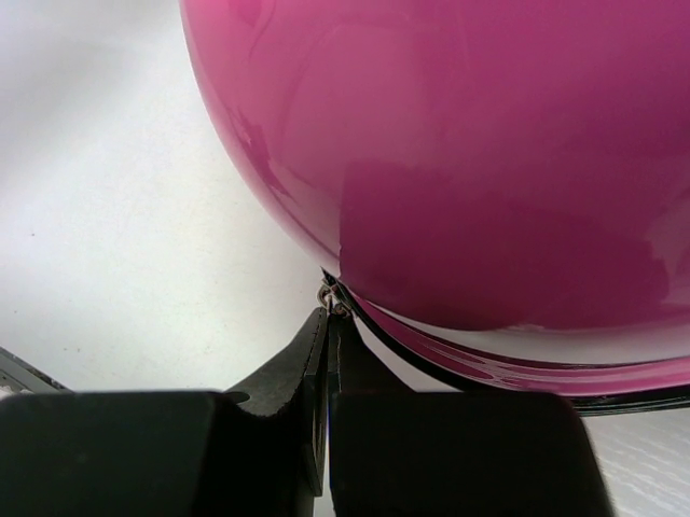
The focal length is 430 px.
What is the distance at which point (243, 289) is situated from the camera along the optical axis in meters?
0.266

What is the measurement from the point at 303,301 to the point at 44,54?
0.380 meters

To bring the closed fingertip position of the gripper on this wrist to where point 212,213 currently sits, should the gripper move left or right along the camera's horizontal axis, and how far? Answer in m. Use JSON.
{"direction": "left", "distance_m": 0.087}

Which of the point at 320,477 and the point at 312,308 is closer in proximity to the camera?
the point at 320,477

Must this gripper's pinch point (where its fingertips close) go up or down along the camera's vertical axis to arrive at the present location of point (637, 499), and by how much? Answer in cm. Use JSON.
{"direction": "down", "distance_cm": 8.4}

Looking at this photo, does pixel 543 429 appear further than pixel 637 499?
No

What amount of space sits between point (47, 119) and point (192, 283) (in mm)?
242

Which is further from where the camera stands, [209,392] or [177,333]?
[177,333]

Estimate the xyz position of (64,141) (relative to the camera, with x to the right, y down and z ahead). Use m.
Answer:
(-0.245, -0.102, 0.364)

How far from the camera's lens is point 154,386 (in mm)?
265

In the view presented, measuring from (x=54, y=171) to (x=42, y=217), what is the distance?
4.1 centimetres

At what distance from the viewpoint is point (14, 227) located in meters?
0.350

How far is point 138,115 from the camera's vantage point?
345mm

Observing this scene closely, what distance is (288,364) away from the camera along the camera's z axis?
94 millimetres

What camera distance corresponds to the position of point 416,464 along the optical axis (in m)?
0.030

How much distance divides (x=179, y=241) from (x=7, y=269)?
16.5 centimetres

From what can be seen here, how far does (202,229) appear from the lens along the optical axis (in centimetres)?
28.9

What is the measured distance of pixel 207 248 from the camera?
0.929ft

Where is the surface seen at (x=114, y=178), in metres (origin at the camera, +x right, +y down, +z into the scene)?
(-0.183, -0.064, 0.332)

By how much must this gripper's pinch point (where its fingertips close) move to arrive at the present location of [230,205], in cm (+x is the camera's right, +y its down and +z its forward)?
(-7.5, -5.6, 13.9)

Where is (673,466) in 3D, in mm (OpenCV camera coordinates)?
(138, 88, 181)

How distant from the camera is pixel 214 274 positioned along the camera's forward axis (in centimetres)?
27.5

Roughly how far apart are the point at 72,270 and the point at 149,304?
0.082m

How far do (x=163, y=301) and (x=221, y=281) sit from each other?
0.147ft

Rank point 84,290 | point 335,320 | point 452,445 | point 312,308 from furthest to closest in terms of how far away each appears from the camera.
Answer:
1. point 84,290
2. point 312,308
3. point 335,320
4. point 452,445

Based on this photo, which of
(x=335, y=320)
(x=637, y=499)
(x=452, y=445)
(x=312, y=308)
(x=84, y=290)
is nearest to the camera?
(x=452, y=445)

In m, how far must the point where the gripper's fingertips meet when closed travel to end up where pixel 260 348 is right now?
0.115
